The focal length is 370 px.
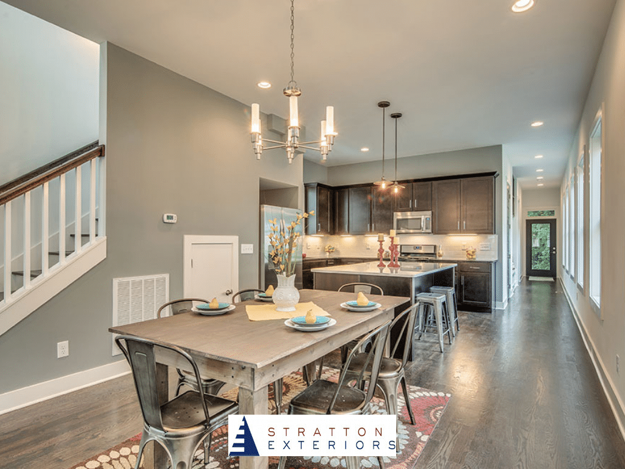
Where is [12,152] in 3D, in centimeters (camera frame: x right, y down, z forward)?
(-290, -79, 355)

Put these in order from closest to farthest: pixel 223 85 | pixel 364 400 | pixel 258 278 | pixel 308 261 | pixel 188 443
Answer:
pixel 188 443 < pixel 364 400 < pixel 223 85 < pixel 258 278 < pixel 308 261

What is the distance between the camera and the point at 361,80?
4.03 metres

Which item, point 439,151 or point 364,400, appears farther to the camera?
point 439,151

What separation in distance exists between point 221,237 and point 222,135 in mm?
1225

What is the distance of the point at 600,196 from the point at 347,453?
3282 millimetres

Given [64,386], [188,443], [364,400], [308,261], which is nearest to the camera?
[188,443]

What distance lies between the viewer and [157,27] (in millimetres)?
3043

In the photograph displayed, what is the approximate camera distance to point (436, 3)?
2727mm

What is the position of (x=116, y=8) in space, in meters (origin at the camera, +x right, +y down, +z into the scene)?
(-1.50, -1.73, 2.81)

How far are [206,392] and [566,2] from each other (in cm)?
371

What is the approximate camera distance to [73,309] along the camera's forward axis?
3016mm

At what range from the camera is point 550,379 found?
10.7 feet

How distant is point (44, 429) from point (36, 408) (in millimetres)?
409

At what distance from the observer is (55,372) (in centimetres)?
291

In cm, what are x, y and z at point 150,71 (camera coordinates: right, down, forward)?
(-160, -161, 362)

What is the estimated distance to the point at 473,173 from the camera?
6.84m

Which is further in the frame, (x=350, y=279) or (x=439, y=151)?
(x=439, y=151)

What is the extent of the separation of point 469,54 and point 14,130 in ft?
14.5

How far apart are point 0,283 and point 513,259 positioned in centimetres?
1081

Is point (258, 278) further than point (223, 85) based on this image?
Yes

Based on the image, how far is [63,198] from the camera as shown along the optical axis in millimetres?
3043

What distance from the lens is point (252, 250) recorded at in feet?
15.7
